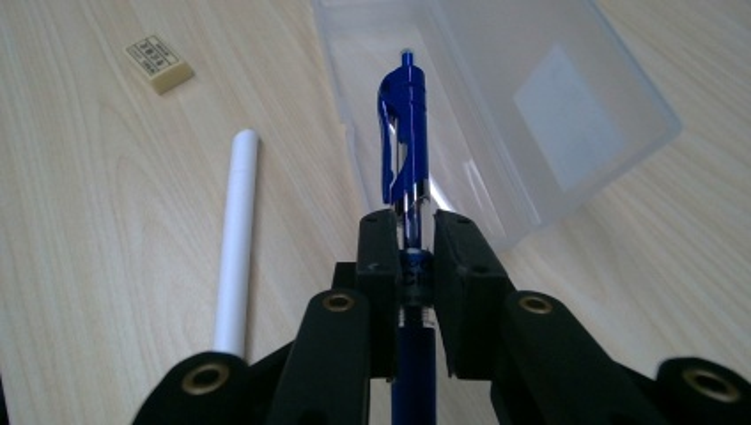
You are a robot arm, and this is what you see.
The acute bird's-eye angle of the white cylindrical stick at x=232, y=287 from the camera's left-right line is 86 deg.
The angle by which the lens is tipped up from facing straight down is 26 deg.
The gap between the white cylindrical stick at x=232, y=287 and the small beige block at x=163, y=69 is 6 cm.
